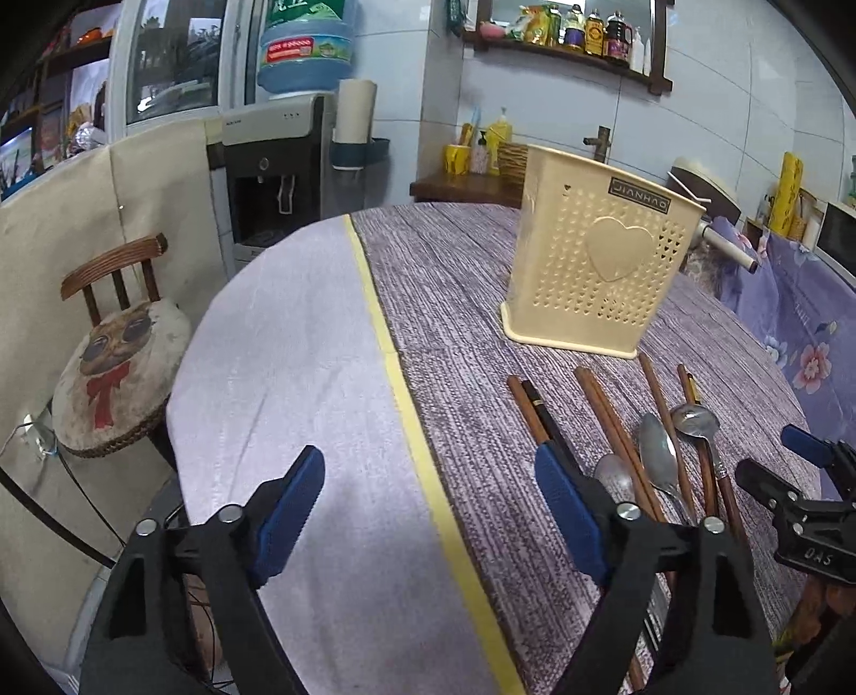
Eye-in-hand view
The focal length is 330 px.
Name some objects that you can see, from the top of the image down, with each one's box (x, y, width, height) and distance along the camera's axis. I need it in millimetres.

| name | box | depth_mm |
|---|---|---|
| paper towel roll | [333, 79, 44, 65] | 548 |
| yellow soap bottle | [486, 107, 27, 69] | 939 |
| yellow cup | [444, 144, 27, 31] | 954 |
| cream plastic utensil basket | [501, 146, 204, 213] | 201 |
| brown wooden chopstick | [638, 352, 59, 168] | 228 |
| brown wooden chopstick | [574, 367, 92, 156] | 183 |
| brown wooden chopstick | [507, 375, 42, 71] | 199 |
| black chopstick | [522, 380, 60, 93] | 192 |
| metal spoon | [672, 404, 55, 76] | 191 |
| metal spoon | [638, 413, 57, 111] | 165 |

